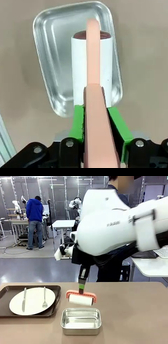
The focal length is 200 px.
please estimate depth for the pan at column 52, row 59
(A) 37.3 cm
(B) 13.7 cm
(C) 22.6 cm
(A)
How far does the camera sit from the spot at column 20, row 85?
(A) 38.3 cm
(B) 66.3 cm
(A)
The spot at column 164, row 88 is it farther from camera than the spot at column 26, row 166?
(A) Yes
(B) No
(A)
